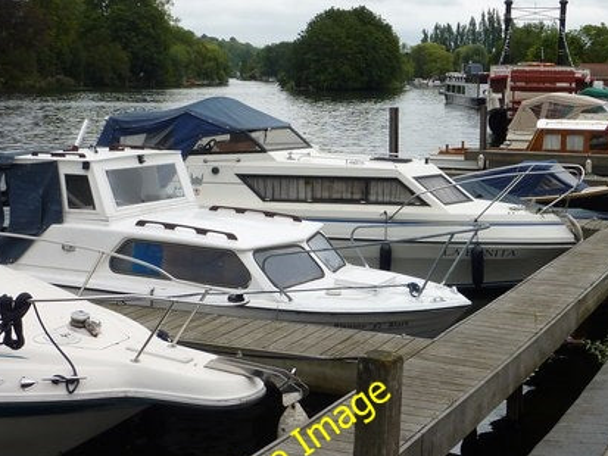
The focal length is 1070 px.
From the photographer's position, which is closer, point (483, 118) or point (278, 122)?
point (278, 122)

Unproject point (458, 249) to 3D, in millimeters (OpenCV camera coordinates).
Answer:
(2595, 357, 17950)

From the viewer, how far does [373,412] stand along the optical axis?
567cm

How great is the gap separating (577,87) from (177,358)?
5023 cm

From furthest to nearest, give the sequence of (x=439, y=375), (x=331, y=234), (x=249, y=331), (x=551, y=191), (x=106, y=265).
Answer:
(x=551, y=191) > (x=331, y=234) > (x=106, y=265) > (x=249, y=331) > (x=439, y=375)

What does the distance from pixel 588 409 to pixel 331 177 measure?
11.0 meters

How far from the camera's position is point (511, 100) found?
5320 cm

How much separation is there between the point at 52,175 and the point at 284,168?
5710 mm

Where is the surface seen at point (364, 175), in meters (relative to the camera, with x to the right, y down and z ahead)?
(1.06, -0.92, 18.70)

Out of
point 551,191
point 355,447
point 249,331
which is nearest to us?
point 355,447

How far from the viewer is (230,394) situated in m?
9.11

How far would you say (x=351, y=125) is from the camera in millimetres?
67507

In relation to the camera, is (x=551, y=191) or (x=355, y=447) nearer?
(x=355, y=447)

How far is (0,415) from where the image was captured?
346 inches

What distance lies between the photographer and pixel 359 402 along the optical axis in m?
5.66

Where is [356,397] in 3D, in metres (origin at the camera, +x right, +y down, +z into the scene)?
(0.28, 0.90, 5.68)

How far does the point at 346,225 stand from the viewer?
60.9 feet

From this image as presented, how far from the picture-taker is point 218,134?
63.9 ft

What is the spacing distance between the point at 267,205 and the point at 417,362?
1013 cm

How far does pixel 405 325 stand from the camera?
44.5 feet

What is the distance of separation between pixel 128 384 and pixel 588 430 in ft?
12.2

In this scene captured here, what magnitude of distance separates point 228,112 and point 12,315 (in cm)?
1181

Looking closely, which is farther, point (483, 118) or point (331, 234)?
point (483, 118)
